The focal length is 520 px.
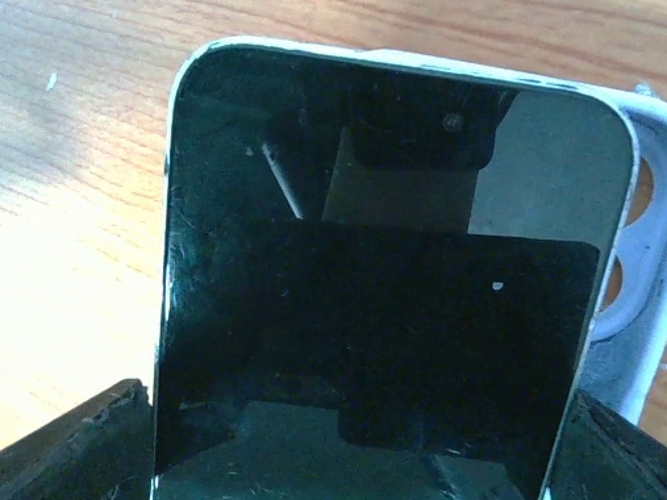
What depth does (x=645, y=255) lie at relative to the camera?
9.3cm

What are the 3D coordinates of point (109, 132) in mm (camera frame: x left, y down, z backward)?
(67, -35, -154)

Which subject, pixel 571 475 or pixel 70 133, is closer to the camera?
pixel 571 475

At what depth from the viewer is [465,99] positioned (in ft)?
0.236

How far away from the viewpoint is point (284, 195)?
80mm

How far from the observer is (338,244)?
8.1 centimetres

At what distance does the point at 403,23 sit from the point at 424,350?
7.1 centimetres

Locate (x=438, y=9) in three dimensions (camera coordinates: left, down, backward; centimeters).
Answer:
(-2.2, -5.1, -10.7)

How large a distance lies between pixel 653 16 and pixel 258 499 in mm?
114

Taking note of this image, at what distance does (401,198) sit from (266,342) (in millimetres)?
34

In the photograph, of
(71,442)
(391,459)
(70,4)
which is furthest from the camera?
(70,4)

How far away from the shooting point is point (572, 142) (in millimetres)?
73

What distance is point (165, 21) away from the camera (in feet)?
0.462

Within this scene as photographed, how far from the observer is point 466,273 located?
0.081 metres

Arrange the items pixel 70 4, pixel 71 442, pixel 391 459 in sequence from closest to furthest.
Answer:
1. pixel 71 442
2. pixel 391 459
3. pixel 70 4

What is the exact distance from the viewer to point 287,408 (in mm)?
91

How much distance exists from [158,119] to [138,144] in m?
0.010

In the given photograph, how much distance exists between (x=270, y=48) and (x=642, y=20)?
0.069 metres

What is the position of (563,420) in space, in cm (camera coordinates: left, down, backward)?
(-3.9, 2.9, -8.7)

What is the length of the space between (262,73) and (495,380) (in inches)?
2.42

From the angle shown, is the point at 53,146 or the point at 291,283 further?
the point at 53,146

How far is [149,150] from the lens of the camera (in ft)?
0.483

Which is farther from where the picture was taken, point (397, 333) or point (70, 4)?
point (70, 4)
